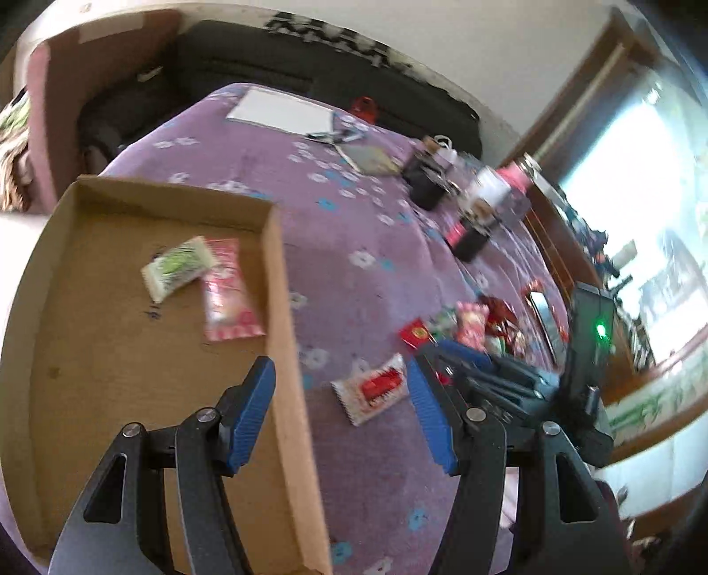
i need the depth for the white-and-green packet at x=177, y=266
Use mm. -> 174 mm
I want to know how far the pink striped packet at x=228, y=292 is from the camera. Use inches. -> 7 in
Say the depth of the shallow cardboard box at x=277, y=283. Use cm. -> 20 cm
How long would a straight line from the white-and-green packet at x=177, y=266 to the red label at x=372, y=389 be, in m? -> 0.18 m
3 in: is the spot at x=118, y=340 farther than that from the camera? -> Yes
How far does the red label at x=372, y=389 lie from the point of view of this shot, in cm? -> 20 cm
